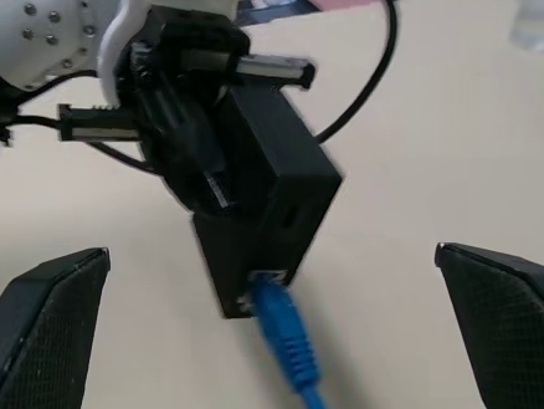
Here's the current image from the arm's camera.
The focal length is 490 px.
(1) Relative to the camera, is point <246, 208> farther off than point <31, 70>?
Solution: Nope.
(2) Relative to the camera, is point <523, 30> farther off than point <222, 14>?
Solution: Yep.
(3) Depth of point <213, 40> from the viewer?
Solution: About 183 mm.
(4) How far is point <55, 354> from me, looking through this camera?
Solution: About 70 mm.
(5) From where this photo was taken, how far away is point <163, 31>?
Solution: About 173 mm.
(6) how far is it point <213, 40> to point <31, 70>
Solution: About 122 mm.
